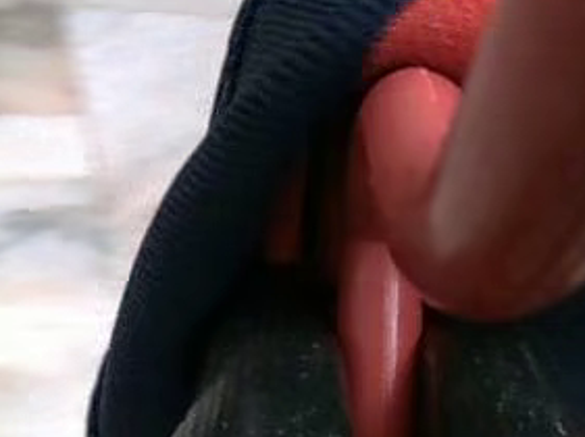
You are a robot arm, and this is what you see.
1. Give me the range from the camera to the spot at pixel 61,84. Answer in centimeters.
about 119.4 cm
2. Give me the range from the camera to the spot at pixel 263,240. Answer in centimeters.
about 8.1 cm
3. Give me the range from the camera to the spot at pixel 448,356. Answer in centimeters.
about 6.6 cm
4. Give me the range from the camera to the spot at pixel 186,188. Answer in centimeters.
about 8.4 cm
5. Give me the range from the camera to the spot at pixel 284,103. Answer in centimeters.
about 7.7 cm
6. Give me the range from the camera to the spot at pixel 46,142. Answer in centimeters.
about 112.9 cm
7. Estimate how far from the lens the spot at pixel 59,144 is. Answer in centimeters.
about 112.9 cm
